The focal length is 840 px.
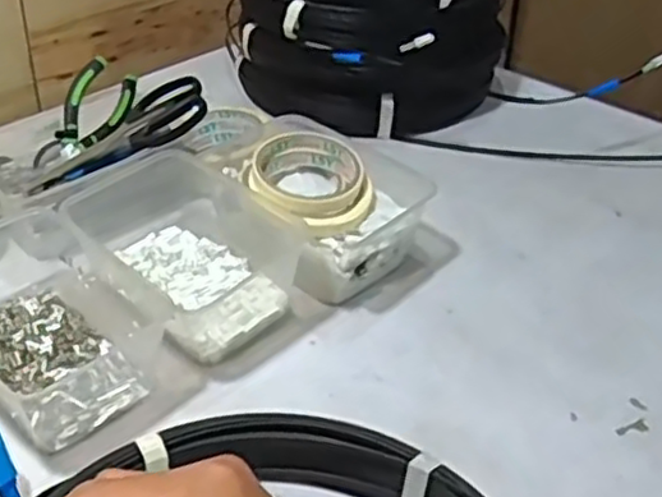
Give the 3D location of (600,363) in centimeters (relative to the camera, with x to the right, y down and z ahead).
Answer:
(18.5, 7.9, 59.7)

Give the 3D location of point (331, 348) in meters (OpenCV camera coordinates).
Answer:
(0.000, 0.072, 0.610)

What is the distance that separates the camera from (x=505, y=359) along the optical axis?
0.601 m

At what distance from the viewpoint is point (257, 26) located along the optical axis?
851mm

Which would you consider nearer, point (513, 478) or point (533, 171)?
point (513, 478)

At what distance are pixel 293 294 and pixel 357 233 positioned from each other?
0.071 m

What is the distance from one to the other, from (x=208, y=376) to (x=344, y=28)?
1.241ft

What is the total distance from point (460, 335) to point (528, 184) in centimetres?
20.7

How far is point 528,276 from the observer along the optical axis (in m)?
0.672

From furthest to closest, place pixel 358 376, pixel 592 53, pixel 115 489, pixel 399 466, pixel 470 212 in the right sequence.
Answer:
pixel 592 53
pixel 470 212
pixel 358 376
pixel 399 466
pixel 115 489

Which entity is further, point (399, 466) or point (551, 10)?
point (551, 10)

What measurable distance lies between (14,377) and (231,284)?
0.546 feet

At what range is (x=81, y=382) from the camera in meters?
0.553

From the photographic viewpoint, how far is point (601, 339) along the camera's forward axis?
61.6cm

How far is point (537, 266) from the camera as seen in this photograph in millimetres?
683

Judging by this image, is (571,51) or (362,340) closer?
(362,340)

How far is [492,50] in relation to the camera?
36.66 inches

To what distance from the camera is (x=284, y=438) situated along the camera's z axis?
489 mm

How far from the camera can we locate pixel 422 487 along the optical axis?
465 millimetres

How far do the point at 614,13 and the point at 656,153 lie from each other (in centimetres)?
73.3

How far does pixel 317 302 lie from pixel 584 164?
0.317m

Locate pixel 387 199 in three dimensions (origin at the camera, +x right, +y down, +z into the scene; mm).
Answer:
(45, -39, 681)

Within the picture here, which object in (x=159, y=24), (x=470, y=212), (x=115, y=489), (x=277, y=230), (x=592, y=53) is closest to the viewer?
(x=115, y=489)
